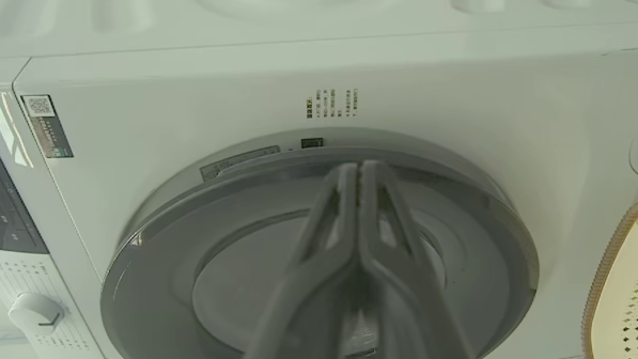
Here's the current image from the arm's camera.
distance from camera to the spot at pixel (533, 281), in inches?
Approximately 23.4 in.
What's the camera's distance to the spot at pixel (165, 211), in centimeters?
It's 49.5 cm away.
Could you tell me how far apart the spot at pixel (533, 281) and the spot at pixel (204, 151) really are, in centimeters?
Roughly 38.5 cm.
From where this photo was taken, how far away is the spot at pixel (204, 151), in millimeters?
It's about 500 mm away.
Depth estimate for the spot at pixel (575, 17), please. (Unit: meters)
Its depth is about 0.468 m.
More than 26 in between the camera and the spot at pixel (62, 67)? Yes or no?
No.
